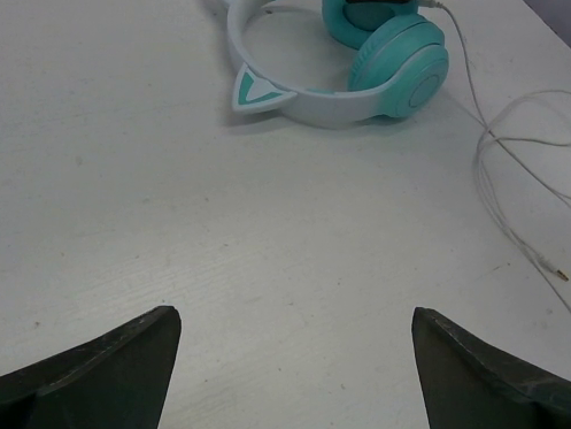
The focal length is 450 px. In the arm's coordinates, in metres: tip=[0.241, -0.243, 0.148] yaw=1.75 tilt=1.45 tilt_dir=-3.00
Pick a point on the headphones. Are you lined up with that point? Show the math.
Headphones: at (399, 73)
Going straight down, the gripper lands at: (233, 414)
Offset right in the picture ≈ 0.097 m
Offset up in the picture ≈ 0.256 m
Picture right, in the arm's axes = (cos(yaw), sin(yaw)) = (cos(1.75), sin(1.75)) = (-0.178, 0.984)
Picture up, in the arm's axes = (-sin(yaw), cos(yaw)) = (-0.984, -0.178)
Move = offset right × picture right + offset up × picture up = 0.097 × (-0.178, 0.984) + 0.256 × (-0.984, -0.178) = (-0.269, 0.050) m
New position = tip + move = (0.241, -0.243) + (-0.269, 0.050) = (-0.028, -0.193) m
Length of the move = √((-0.269)² + 0.050²) = 0.274 m
Lined up (within 0.02 m)? 0.274 ≥ 0.02, so no
